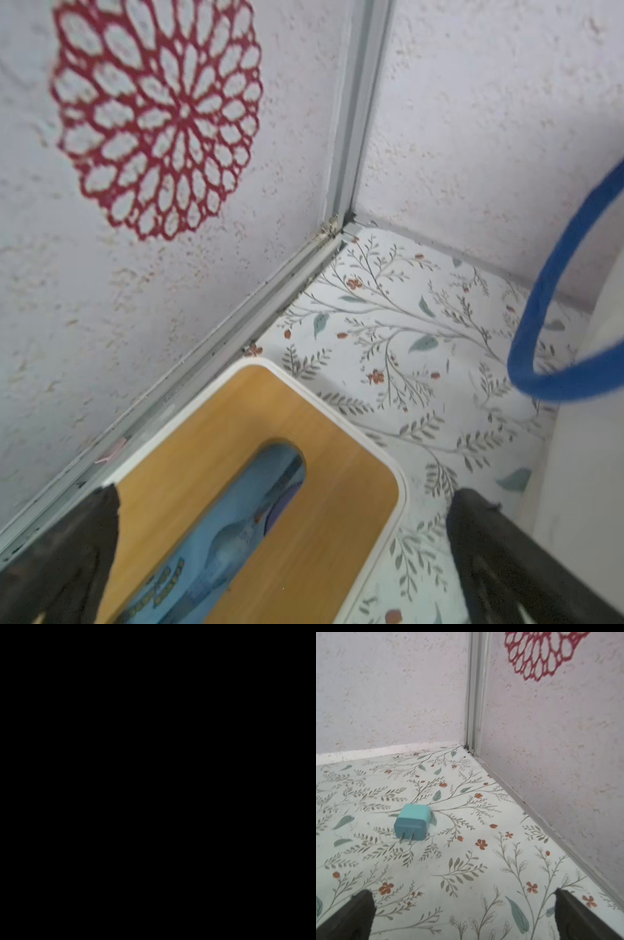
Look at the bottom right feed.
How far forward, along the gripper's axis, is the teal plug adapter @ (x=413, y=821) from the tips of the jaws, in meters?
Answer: 0.149 meters.
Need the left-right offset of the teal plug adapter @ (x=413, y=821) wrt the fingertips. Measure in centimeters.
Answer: Left by 7.2 centimeters.
